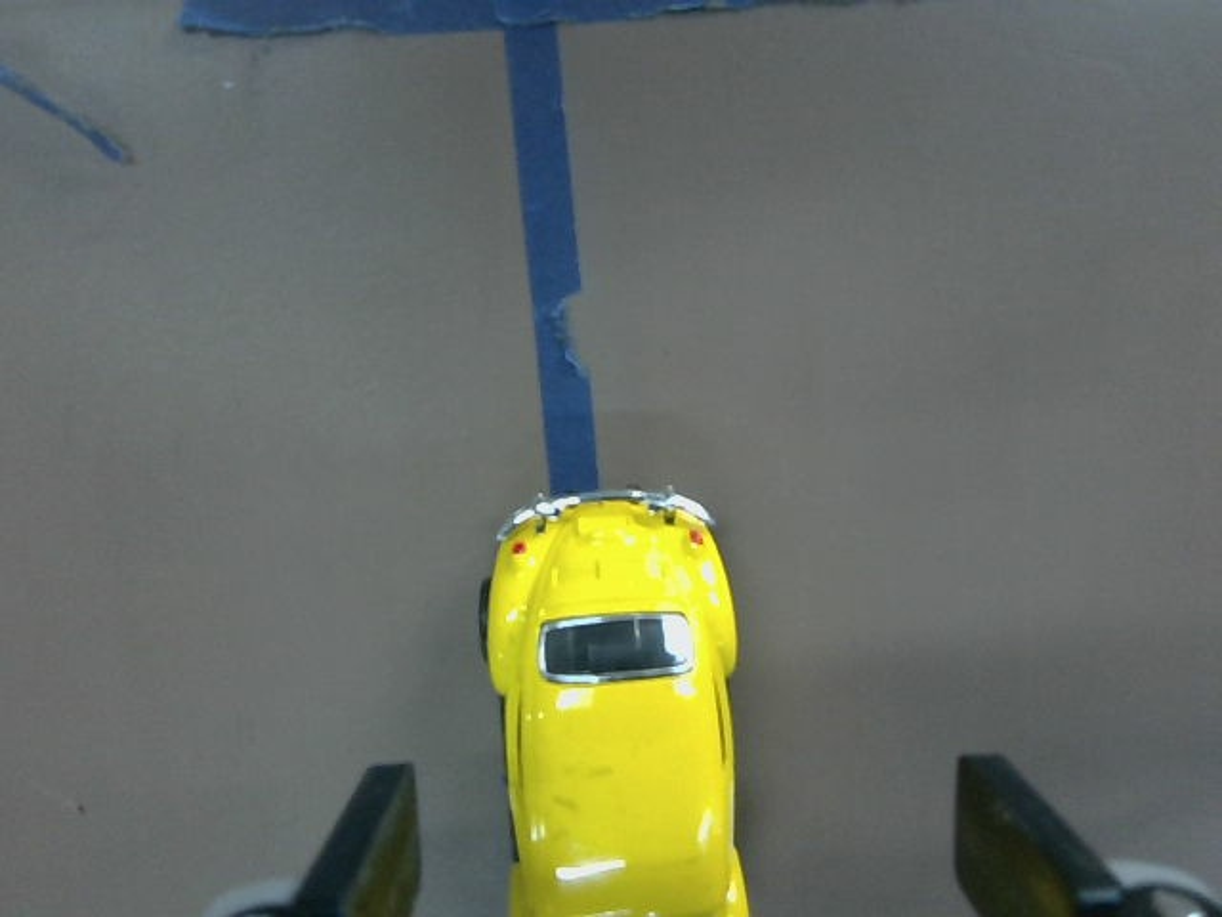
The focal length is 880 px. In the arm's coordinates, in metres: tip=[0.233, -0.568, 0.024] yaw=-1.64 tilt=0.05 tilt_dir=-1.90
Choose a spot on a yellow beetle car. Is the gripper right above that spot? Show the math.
Yellow beetle car: pixel (608, 635)
Spot straight below the gripper: (682, 784)
Gap right in the image ~ -0.013 m
Gap up in the image ~ 0.028 m
Image right, in the arm's axes = (cos(yaw), sin(yaw)) = (cos(-1.64), sin(-1.64)) = (-0.069, -0.998)
Image up, in the arm's axes = (-sin(yaw), cos(yaw)) = (0.998, -0.069)
Move = gap right * image right + gap up * image up = -0.013 * (-0.069, -0.998) + 0.028 * (0.998, -0.069) = (0.029, 0.011) m
Target = tip + move = (0.233, -0.568) + (0.029, 0.011) = (0.262, -0.557) m
Distance to move = sqrt(0.029**2 + 0.011**2) = 0.031 m
Lined up (within 0.02 m)? 0.031 >= 0.02, so no
